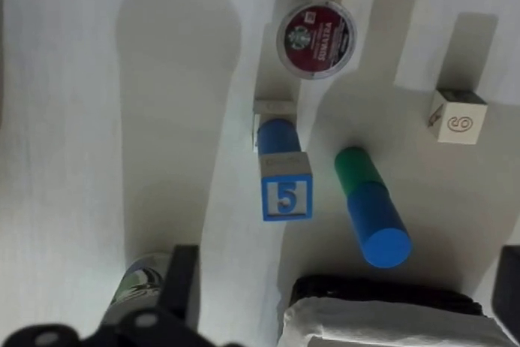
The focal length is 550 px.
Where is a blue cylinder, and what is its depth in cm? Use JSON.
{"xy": [278, 136], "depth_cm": 35.8}
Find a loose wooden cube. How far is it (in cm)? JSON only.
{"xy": [458, 119], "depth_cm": 38.4}
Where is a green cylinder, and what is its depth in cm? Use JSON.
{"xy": [357, 167], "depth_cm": 39.7}
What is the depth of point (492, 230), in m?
0.465
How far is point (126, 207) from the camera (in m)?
0.451
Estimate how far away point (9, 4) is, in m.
0.372
